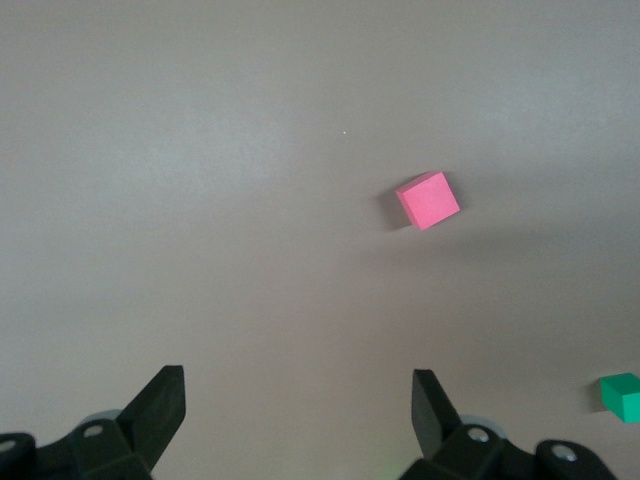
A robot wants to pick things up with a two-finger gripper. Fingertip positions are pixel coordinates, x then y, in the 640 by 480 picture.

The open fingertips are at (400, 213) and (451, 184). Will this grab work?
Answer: Yes

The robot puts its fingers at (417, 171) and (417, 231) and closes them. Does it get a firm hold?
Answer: Yes

